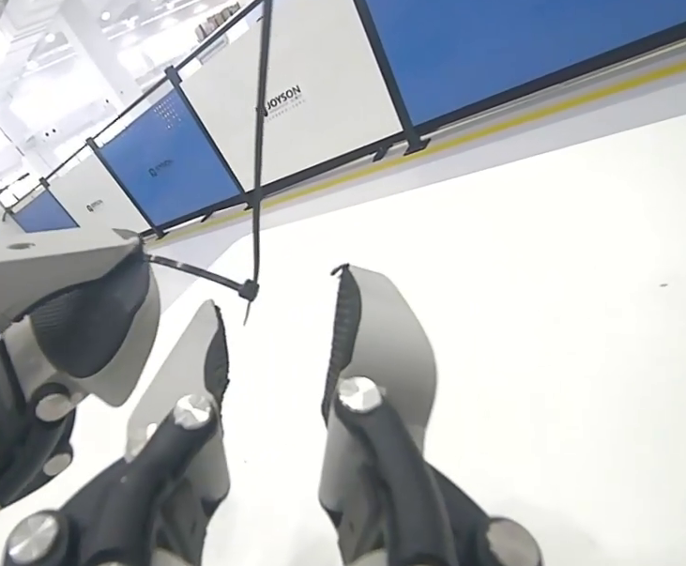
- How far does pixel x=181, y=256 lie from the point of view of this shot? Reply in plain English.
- Seen from the camera, pixel x=181, y=256 lies at a depth of 3.15 meters.
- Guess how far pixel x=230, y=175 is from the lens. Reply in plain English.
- Seen from the camera, pixel x=230, y=175 lies at a depth of 3.29 meters.
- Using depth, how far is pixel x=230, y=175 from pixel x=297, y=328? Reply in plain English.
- As the crow flies, pixel x=230, y=175 to pixel x=297, y=328 is 3.12 meters.
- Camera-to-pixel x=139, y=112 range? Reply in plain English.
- By my estimate, pixel x=139, y=112 is 3.19 meters from the camera.
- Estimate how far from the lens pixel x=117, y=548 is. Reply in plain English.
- Relative to the camera, pixel x=117, y=548 sits at a depth of 0.06 meters.
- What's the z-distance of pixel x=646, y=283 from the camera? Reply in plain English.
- From the viewpoint of this photo, pixel x=646, y=283 is 0.28 meters away.
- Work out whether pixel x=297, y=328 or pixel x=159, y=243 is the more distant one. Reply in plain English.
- Of pixel x=297, y=328 and pixel x=159, y=243, the one farther from the camera is pixel x=159, y=243.
